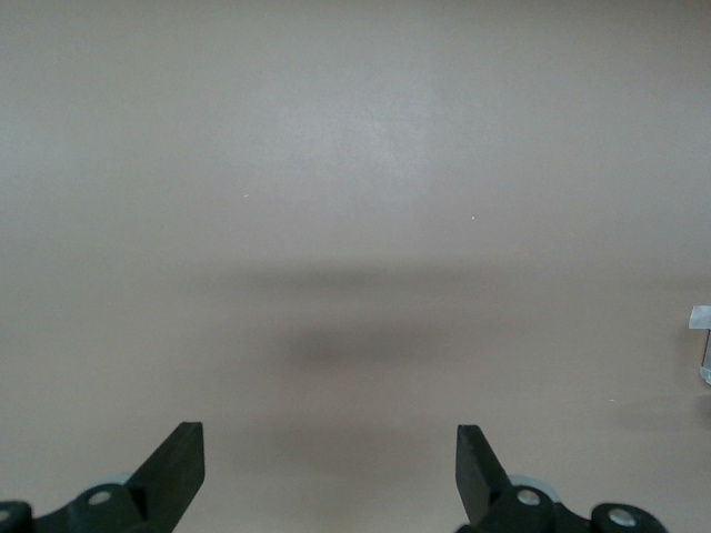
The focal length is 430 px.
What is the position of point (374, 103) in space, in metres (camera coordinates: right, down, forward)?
(0.019, -0.195, 0.500)

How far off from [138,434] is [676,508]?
2.454 ft

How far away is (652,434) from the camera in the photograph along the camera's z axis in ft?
1.888

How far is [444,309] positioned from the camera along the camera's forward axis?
54.5 centimetres

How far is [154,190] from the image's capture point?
20.47 inches

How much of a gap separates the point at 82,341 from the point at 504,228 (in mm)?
558

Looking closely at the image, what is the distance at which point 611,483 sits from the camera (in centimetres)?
58.9

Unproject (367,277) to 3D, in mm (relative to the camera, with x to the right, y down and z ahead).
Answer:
(10, 7, 538)

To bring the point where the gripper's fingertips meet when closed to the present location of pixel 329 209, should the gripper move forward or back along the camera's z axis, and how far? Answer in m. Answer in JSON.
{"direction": "forward", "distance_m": 0.359}

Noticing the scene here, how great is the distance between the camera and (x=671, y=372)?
0.559 metres

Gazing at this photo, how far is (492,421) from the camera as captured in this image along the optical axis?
572mm

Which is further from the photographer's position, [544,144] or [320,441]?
[320,441]

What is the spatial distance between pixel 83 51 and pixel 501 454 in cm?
72.2

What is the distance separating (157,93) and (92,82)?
7.6 cm

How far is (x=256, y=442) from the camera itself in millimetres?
580

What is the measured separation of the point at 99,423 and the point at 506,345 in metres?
0.552

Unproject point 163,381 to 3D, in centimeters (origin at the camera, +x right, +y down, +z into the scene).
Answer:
(-25.7, 14.5, 56.5)

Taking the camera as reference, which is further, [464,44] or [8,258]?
[8,258]

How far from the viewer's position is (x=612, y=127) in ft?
1.651

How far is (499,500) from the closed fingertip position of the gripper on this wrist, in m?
0.073

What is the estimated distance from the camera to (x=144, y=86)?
0.498 m

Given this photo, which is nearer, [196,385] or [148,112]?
[148,112]

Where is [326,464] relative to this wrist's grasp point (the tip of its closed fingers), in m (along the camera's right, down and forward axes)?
(-0.035, 0.202, 0.422)

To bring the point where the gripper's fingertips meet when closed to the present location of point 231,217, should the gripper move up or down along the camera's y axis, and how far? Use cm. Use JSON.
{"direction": "up", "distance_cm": 12.8}

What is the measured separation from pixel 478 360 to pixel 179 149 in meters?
0.454
